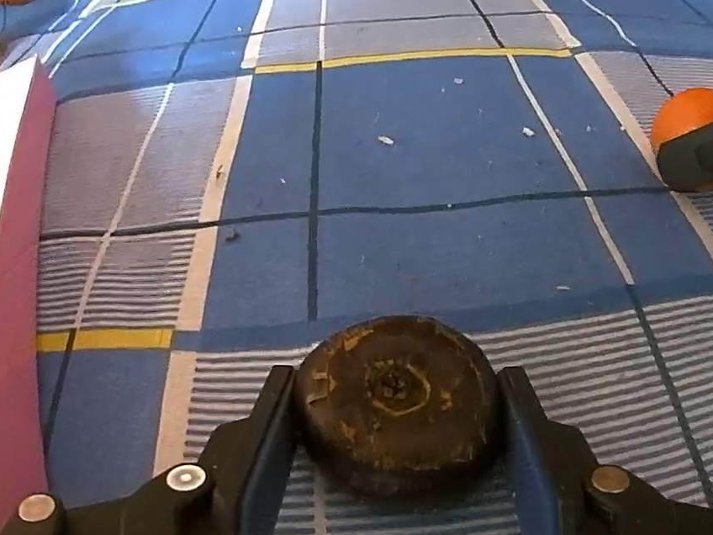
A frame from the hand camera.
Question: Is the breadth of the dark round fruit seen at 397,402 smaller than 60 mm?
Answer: Yep.

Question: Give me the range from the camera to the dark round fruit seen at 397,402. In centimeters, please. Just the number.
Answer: 9.9

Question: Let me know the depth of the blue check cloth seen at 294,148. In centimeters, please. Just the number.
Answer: 20.1

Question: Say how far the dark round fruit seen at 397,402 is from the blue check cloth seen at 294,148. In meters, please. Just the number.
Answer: 0.130

